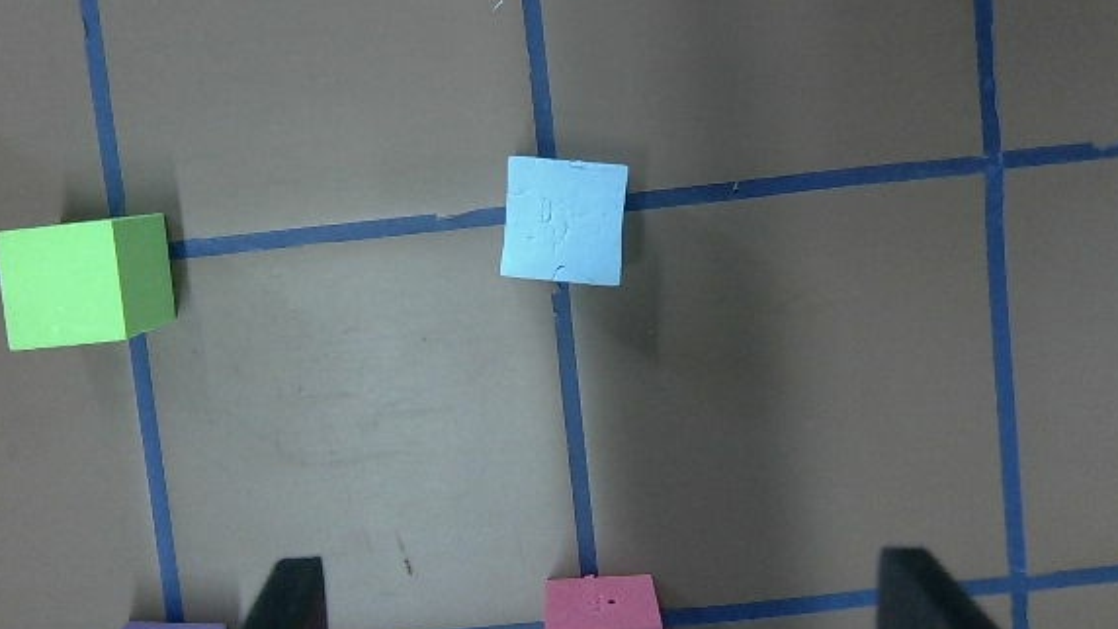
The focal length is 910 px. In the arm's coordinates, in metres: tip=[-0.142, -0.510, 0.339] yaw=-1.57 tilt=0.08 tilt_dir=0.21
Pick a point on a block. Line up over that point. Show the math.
Block: at (86, 282)
Going straight down, the gripper lands at: (564, 331)
Offset right in the image ~ -0.235 m
Offset up in the image ~ 0.037 m
Image right, in the arm's axes = (cos(yaw), sin(yaw)) = (cos(-1.57), sin(-1.57)) = (0.001, -1.000)
Image up, in the arm's axes = (-sin(yaw), cos(yaw)) = (1.000, 0.001)
Move = offset right * image right + offset up * image up = -0.235 * (0.001, -1.000) + 0.037 * (1.000, 0.001) = (0.037, 0.235) m
New position = tip + move = (-0.142, -0.510) + (0.037, 0.235) = (-0.105, -0.275) m
Length of the move = sqrt(0.037**2 + 0.235**2) = 0.238 m
Lined up to begin with (within 0.02 m)? 0.238 >= 0.02, so no
